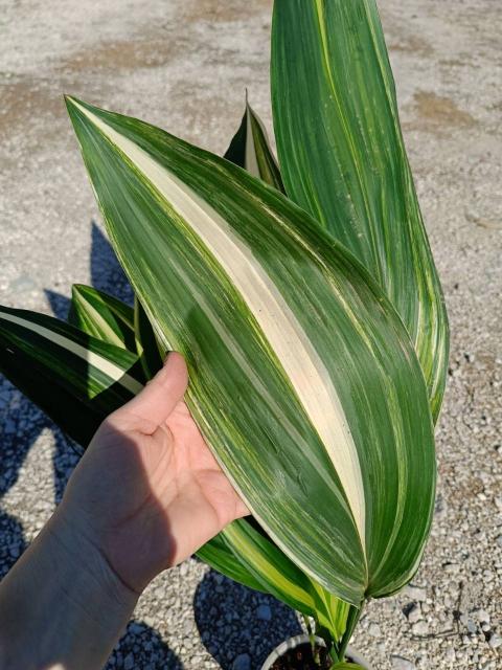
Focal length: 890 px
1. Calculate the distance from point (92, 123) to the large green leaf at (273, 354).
0.146 m
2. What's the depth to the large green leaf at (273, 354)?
0.454 m
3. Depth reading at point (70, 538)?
0.480 m
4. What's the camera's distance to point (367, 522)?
0.471 m
